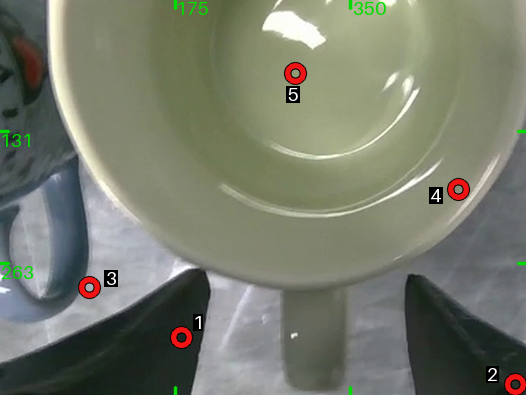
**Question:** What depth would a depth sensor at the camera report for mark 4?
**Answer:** Around 9.7 centimeters.

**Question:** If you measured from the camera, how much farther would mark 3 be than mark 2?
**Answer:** Around 14.9 centimeters.

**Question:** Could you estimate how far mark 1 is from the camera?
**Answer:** Around 12.7 centimeters.

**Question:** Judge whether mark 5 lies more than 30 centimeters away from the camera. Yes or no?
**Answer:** No.

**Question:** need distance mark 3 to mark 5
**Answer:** Around 11.8 centimeters.

